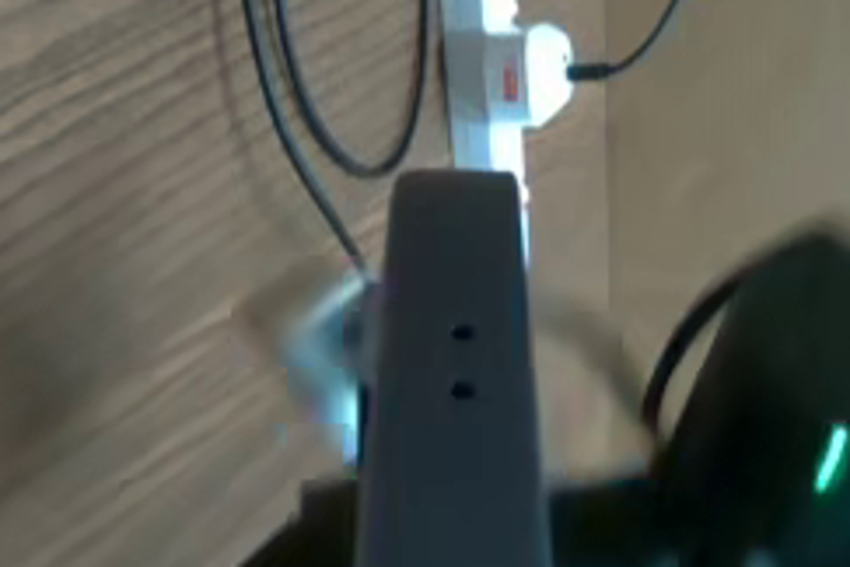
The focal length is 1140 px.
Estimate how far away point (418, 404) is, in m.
0.095
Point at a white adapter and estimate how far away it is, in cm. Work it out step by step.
Position in the image: (505, 57)
Opposite edges: (447, 58), (573, 49)
Size in the image = √((573 − 447)² + (58 − 49)²) = 126 px
Real size ≈ 6.8 cm
Distance from the camera = focal length × real size ÷ size in the image = 1140 × 6.8 ÷ 126 = 61.5 cm
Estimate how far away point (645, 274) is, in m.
1.036
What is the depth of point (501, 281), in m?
0.107
